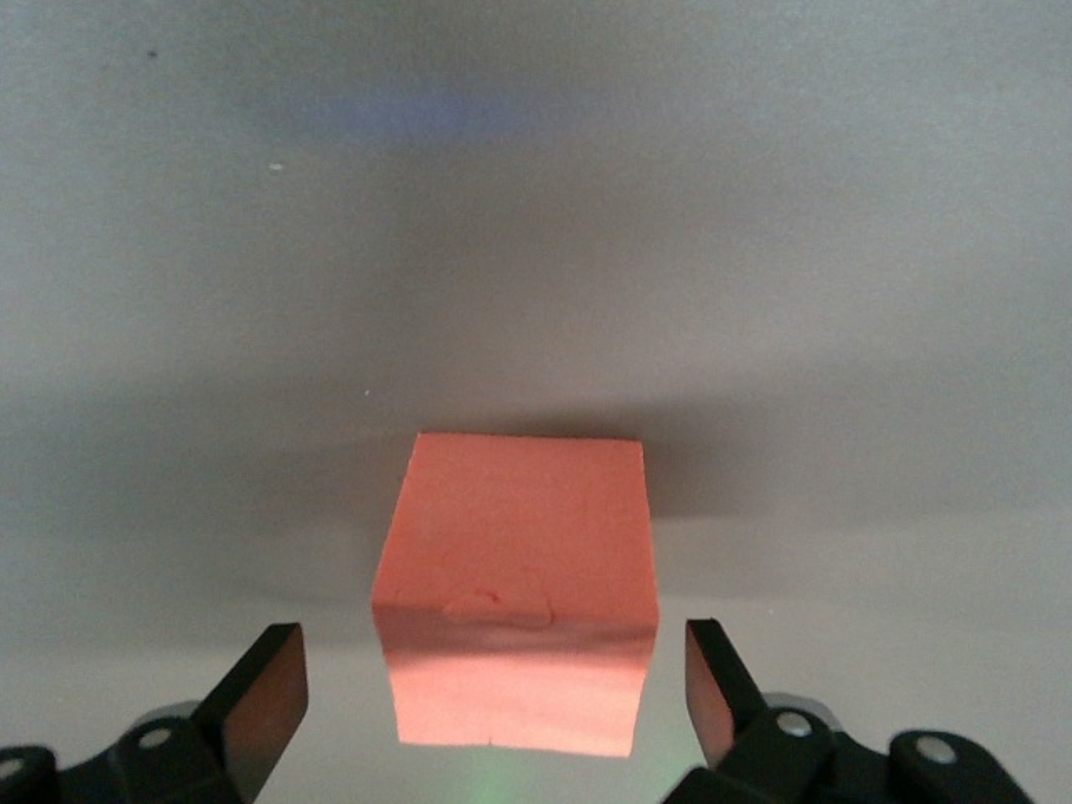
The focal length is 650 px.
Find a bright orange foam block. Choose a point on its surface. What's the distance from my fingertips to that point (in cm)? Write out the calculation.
Where the fingertips would meet: pixel (497, 640), depth ~ 16.4 cm
Bright orange foam block: pixel (515, 603), depth ~ 13.4 cm
Ahead = object depth - fingertip depth = 13.4 - 16.4 = -3.0 cm
Right of the fingertips ~ 0.6 cm
Down from the fingertips ~ -1.8 cm
Total distance = sqrt(ahead**2 + right**2 + down**2) = sqrt((-3.0)**2 + 0.6**2 + (-1.8)**2) = 3.5 cm
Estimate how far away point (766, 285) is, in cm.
14.9
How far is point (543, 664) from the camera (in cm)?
14.1
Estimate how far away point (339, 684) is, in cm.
25.7
